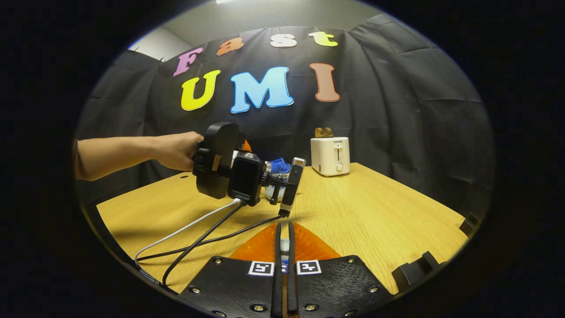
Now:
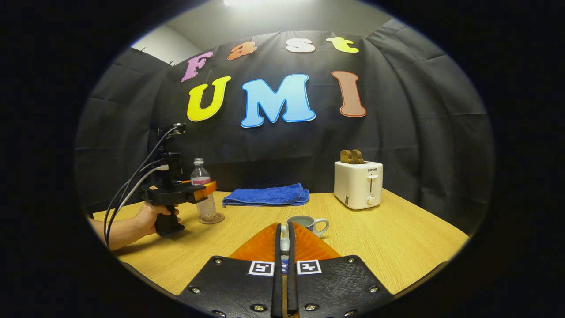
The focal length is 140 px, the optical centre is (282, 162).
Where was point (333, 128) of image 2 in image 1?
[310, 111]
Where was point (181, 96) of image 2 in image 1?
[174, 89]
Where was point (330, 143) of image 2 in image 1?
[308, 123]
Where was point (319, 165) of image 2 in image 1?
[298, 142]
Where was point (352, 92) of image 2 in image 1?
[327, 81]
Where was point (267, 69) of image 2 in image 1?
[253, 62]
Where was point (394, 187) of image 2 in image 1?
[368, 162]
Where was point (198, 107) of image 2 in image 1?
[191, 97]
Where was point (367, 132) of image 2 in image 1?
[341, 114]
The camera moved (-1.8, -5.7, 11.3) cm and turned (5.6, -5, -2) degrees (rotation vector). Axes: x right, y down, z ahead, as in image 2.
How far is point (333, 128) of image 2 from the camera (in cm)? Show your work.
In image 1: (310, 111)
Lens distortion: too large to triangulate
Depth by eye: about 59.7 cm
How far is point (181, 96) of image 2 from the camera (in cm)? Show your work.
In image 1: (174, 89)
Lens distortion: too large to triangulate
Depth by eye: about 65.6 cm
